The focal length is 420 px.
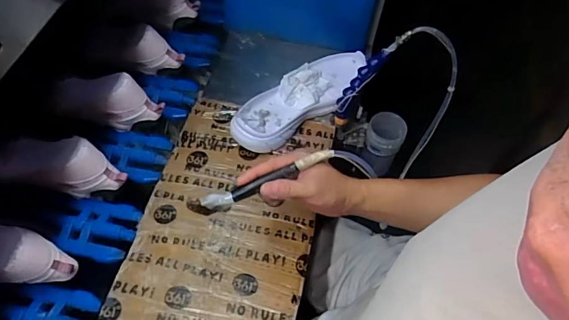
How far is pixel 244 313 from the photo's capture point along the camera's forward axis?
1.811 ft

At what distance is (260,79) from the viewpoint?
799 mm

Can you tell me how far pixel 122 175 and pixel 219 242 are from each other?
0.601 ft

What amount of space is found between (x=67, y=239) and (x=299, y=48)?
21.46 inches

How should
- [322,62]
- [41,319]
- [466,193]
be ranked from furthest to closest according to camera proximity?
[322,62] → [41,319] → [466,193]

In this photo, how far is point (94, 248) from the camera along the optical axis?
2.081 ft

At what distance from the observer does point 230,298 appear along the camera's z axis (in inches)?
22.09

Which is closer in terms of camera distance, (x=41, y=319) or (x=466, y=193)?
(x=466, y=193)

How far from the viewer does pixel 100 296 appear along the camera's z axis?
1.948ft

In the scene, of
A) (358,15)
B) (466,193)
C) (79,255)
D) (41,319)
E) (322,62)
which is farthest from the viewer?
(358,15)

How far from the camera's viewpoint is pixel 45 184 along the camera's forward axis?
0.643 metres

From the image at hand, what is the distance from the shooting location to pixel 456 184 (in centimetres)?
51.8

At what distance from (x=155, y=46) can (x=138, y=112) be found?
0.137 metres

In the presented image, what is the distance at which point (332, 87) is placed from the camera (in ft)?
2.503

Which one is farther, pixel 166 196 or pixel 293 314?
pixel 166 196

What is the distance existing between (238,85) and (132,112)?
193mm

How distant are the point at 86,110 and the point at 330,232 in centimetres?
48.2

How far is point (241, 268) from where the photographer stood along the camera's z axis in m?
0.585

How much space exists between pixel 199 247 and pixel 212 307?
8.5 centimetres

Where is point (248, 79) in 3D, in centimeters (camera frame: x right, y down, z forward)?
(-6.7, -15.0, 79.2)

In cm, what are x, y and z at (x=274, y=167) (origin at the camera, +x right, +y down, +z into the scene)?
(-1.2, 0.9, 50.8)

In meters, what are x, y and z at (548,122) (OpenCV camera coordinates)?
(0.768, -0.109, 1.234)

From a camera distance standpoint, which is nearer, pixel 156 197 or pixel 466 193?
pixel 466 193
